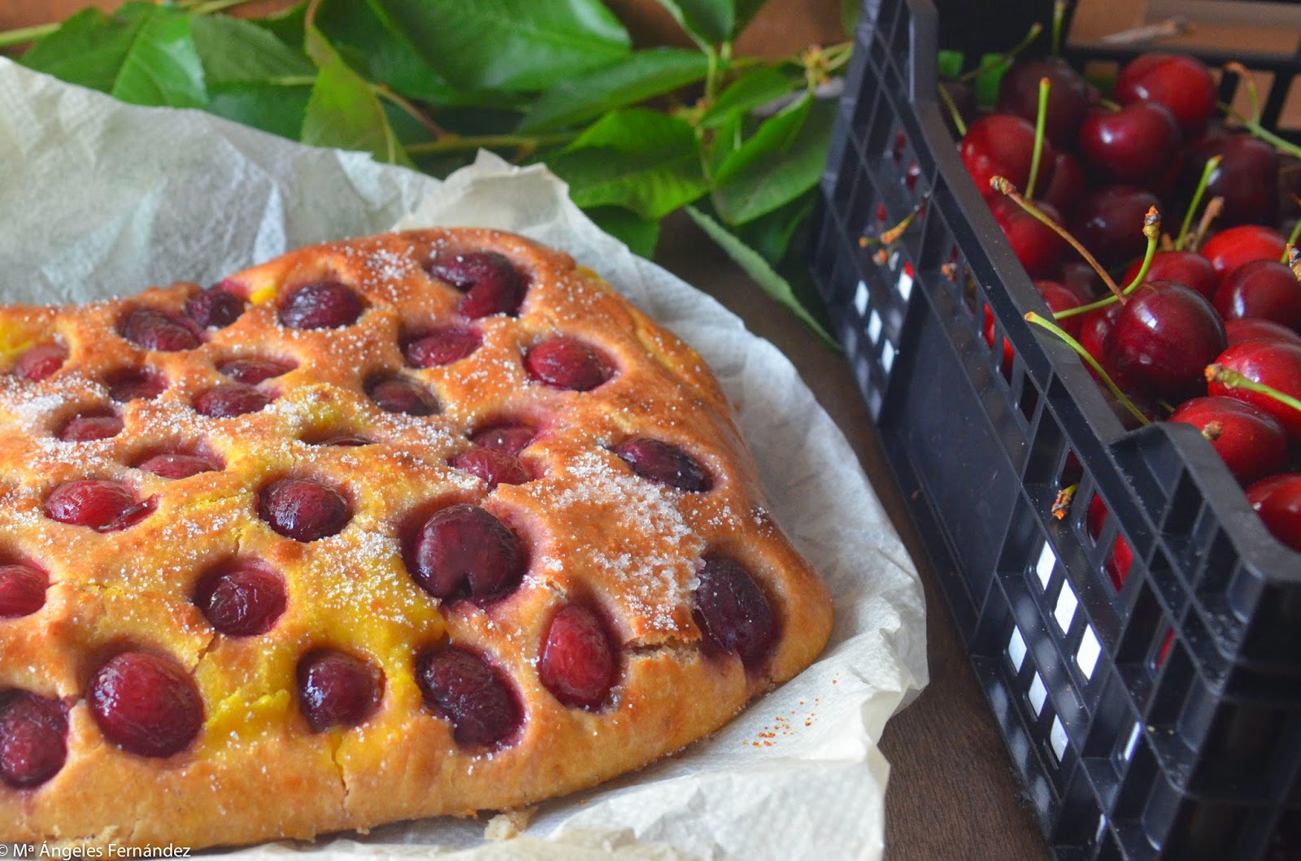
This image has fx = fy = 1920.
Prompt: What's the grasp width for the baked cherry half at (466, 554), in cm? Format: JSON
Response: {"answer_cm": 2.4}

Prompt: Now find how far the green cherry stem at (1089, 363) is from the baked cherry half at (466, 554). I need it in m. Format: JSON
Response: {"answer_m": 0.130}

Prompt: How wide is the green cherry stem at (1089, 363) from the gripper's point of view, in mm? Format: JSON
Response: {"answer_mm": 2}

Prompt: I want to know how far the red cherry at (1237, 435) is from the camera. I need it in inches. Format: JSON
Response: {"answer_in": 13.9}

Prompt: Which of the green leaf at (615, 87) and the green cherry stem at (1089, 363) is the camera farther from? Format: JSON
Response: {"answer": "green leaf"}

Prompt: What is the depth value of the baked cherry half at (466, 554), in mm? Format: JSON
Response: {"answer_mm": 379}

